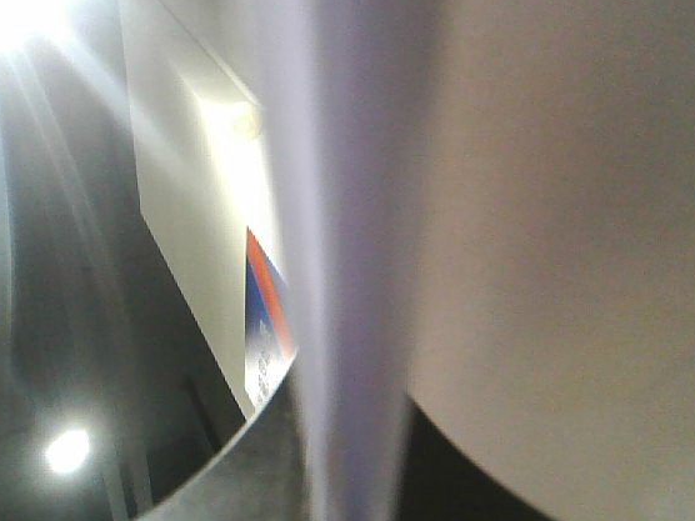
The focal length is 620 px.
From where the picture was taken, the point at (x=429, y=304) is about 13 inches away.
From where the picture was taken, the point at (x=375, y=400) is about 4 inches away.
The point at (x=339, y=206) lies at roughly 8 inches from the camera.
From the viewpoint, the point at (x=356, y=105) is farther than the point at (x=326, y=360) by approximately 3 inches.
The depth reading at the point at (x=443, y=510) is 3 inches.
